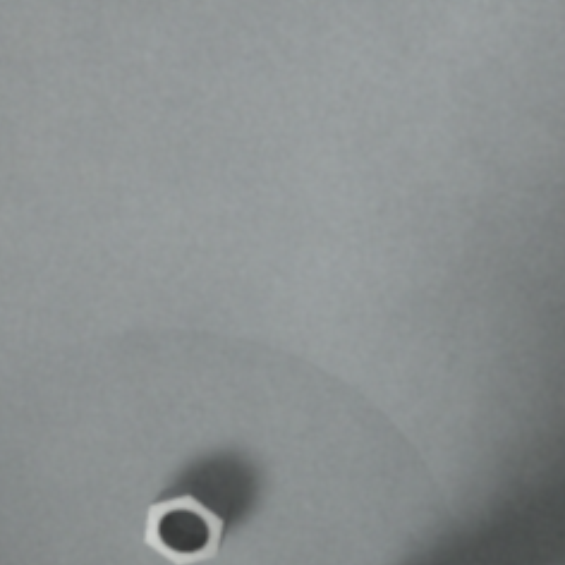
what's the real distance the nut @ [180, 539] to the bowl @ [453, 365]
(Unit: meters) 0.045
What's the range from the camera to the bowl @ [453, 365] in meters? 0.072
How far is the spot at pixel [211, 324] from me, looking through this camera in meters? 0.078
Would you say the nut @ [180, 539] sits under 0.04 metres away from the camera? No.
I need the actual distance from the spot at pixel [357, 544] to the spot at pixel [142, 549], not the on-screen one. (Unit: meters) 0.031
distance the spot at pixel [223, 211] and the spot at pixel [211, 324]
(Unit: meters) 0.014
